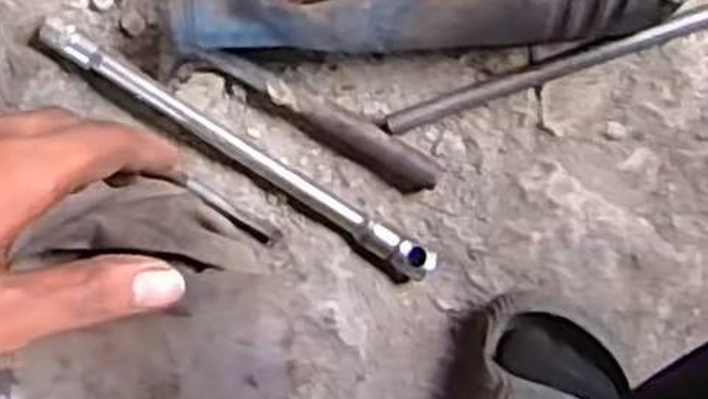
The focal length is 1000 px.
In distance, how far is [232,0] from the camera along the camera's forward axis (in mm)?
612

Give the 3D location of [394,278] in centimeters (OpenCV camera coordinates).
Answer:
(2.7, 5.4, 68.1)

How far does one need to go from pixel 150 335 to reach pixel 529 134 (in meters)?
0.284

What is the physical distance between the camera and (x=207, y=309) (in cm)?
58.8

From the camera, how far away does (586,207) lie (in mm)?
669

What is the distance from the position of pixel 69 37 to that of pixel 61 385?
23.7cm

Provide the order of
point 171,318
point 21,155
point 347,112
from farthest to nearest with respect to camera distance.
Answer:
point 347,112 → point 171,318 → point 21,155

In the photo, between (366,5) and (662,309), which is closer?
(366,5)

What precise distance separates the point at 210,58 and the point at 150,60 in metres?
0.053

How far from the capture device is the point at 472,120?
68.0 cm

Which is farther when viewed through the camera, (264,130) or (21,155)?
(264,130)

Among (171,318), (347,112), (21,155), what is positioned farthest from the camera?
(347,112)

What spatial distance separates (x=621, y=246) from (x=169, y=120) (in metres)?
0.311

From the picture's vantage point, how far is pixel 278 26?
24.04 inches

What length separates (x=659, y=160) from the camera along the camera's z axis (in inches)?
26.32

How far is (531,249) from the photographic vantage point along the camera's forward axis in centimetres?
66.1

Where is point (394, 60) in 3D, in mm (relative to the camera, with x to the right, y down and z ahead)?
(27, -94, 676)

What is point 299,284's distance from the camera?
0.683 m

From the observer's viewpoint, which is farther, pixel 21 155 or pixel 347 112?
pixel 347 112

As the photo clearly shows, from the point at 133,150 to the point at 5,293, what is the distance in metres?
0.072

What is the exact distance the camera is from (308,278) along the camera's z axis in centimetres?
68.2

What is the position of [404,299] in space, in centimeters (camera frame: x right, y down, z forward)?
(3.4, 6.8, 68.5)

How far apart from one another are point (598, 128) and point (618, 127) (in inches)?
0.52
